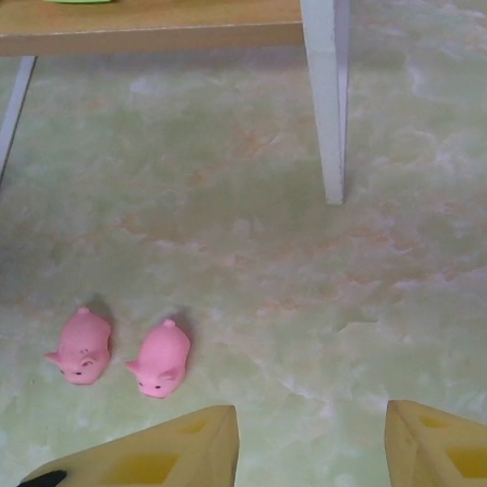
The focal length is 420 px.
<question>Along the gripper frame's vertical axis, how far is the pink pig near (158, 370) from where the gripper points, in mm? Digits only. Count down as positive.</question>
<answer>100</answer>
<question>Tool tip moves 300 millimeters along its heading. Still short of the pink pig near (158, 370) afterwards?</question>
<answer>No</answer>
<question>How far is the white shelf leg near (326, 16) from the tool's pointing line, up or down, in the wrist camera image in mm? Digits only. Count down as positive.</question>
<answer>-88</answer>
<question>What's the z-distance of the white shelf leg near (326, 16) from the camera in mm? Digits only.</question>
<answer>148</answer>
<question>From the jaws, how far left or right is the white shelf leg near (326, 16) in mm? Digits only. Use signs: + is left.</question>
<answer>-6</answer>
